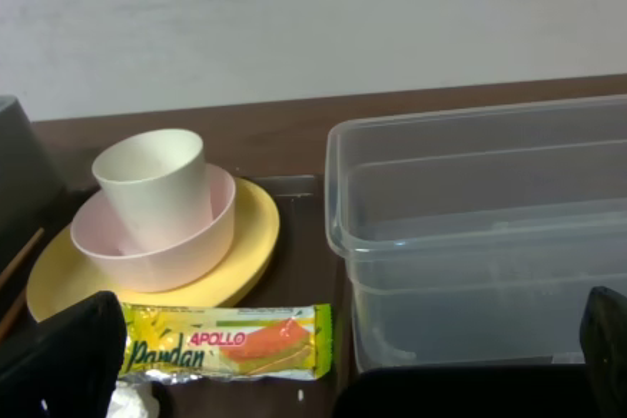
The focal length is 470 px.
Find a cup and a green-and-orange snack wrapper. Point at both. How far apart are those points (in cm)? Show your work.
Cup: at (165, 176), depth ≈ 29.5 cm
Green-and-orange snack wrapper: at (186, 342), depth ≈ 26.9 cm
Difference across the image ≈ 9.8 cm
Depth difference = 29.5 - 26.9 = 2.6 cm
Total distance = √(difference across the image² + depth difference²) = √(9.8² + 2.6²) = 10.1 cm
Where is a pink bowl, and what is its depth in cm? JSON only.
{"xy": [162, 269], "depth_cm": 31.3}
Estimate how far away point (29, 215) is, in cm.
43.1
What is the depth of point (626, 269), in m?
0.221
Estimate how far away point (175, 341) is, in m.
0.268
